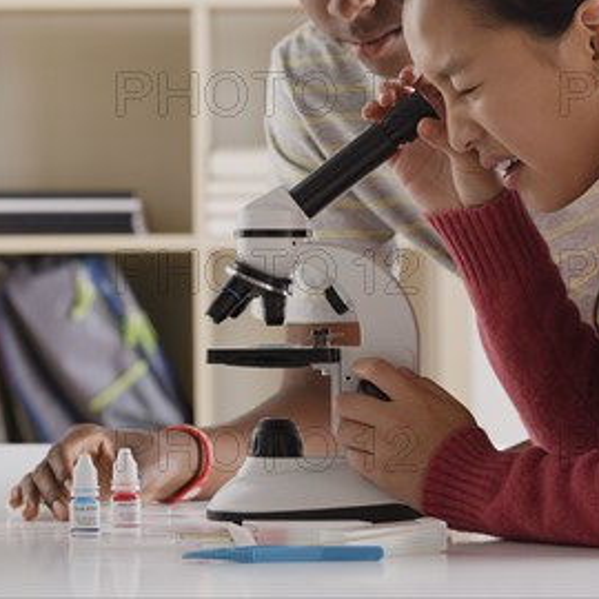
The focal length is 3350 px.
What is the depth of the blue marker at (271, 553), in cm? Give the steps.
Opposite edges: (184, 556), (384, 553)
Actual size across the line of sight ~ 11.9 cm
Apparent size = sqrt((384 - 184)**2 + (556 - 553)**2) = 200 px
Distance from the camera = focal length * actual size / apparent size = 3350 * 11.9 / 200 = 199.3 cm
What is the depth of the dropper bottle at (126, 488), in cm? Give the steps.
Opposite edges: (126, 447), (126, 529)
Actual size across the line of sight ~ 5.2 cm
Apparent size = 529 - 447 = 82 px
Distance from the camera = focal length * actual size / apparent size = 3350 * 5.2 / 82 = 212.4 cm
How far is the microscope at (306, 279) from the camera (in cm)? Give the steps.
Opposite edges: (413, 93), (397, 520)
Actual size across the line of sight ~ 27.0 cm
Apparent size = sqrt((413 - 397)**2 + (520 - 93)**2) = 427 px
Distance from the camera = focal length * actual size / apparent size = 3350 * 27.0 / 427 = 211.8 cm
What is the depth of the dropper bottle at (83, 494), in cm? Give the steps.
Opposite edges: (85, 453), (85, 534)
Actual size across the line of sight ~ 5.1 cm
Apparent size = 534 - 453 = 81 px
Distance from the camera = focal length * actual size / apparent size = 3350 * 5.1 / 81 = 210.9 cm
